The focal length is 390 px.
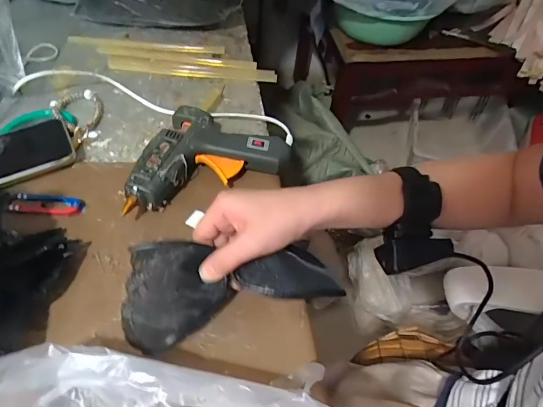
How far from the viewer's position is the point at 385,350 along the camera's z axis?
62.2 centimetres

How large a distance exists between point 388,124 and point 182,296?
147.5 centimetres

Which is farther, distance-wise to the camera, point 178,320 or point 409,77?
point 409,77

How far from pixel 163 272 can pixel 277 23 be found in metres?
1.252

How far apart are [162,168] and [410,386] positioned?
0.380 meters

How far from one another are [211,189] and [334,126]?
875 mm

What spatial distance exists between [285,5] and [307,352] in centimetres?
121.0

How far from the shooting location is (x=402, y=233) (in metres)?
0.377

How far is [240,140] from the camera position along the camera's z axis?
48.1cm

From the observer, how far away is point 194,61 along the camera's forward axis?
628 mm

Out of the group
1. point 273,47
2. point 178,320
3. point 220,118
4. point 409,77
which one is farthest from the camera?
point 273,47

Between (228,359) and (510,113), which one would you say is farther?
(510,113)

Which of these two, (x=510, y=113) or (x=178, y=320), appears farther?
(x=510, y=113)

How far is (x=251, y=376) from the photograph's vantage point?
34.4 centimetres

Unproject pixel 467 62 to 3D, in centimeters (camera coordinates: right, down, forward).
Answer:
(59.7, -43.2, 120.3)

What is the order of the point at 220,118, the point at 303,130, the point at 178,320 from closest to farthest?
the point at 178,320, the point at 220,118, the point at 303,130

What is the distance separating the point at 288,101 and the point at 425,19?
0.464 metres

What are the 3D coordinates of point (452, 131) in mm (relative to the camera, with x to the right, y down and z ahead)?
(798, -322, 1745)

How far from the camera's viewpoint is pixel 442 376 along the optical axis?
0.470 m

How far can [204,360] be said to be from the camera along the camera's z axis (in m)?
0.347

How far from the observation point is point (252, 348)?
356 mm

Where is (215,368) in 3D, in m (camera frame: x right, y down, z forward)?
(-0.050, 0.147, 0.346)

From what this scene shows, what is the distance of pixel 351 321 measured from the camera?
1079mm
